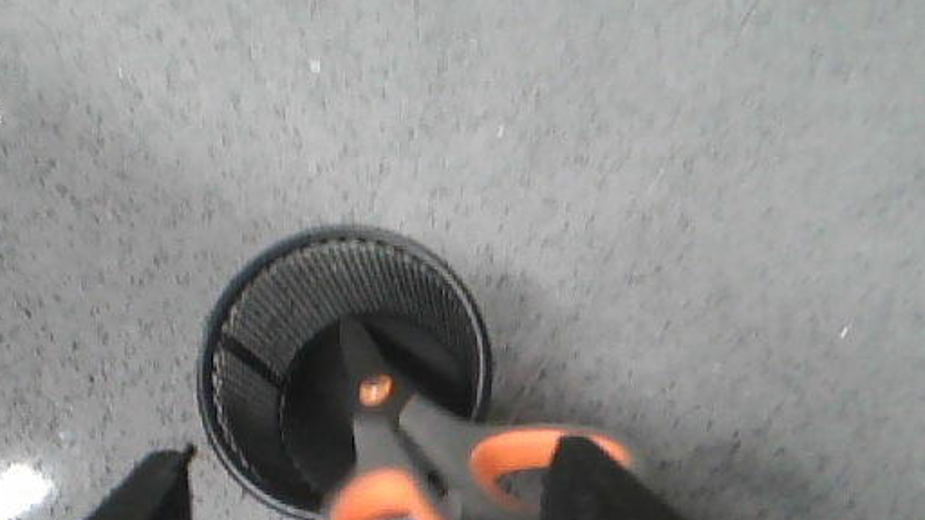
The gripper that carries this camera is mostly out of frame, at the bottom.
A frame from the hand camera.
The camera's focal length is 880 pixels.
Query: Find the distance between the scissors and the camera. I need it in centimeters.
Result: 23.7
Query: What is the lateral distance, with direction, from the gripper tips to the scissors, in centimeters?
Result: 1.7 right
